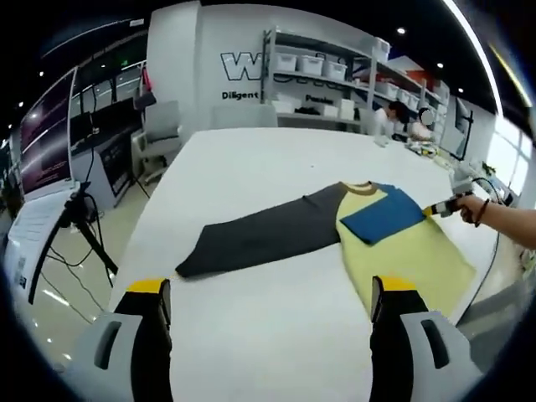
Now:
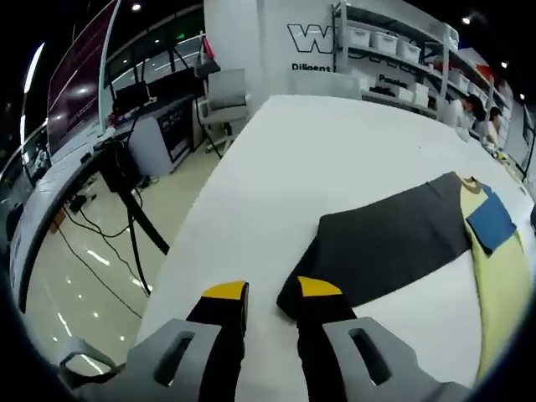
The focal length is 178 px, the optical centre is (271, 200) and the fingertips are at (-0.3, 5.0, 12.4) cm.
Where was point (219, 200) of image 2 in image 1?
[152, 226]
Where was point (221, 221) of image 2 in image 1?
[153, 239]
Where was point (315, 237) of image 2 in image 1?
[198, 240]
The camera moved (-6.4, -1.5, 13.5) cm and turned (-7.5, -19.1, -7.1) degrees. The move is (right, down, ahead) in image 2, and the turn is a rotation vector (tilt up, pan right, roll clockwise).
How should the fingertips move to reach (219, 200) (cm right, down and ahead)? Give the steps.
Same point in image 1: (152, 226)
Lens distortion: too large to triangulate
Estimated depth ≈ 23.6 cm
Right of the camera ≈ -7.2 cm
Down from the camera ≈ 0.0 cm
Offset = (right, down, depth) - fingertips = (-7.2, 0.0, 23.6) - (-0.3, 5.0, 12.4) = (-6.9, -5.0, 11.2) cm
Would the fingertips close on that exact spot? no
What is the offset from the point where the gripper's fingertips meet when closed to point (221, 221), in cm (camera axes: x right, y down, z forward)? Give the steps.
Same point in image 1: (153, 239)
Lens distortion: too large to triangulate
Estimated depth ≈ 20.7 cm
Right of the camera ≈ -6.1 cm
Down from the camera ≈ 2.5 cm
Offset = (right, down, depth) - fingertips = (-6.1, 2.5, 20.7) - (-0.3, 5.0, 12.4) = (-5.8, -2.5, 8.3) cm
Would the fingertips close on that exact spot? no
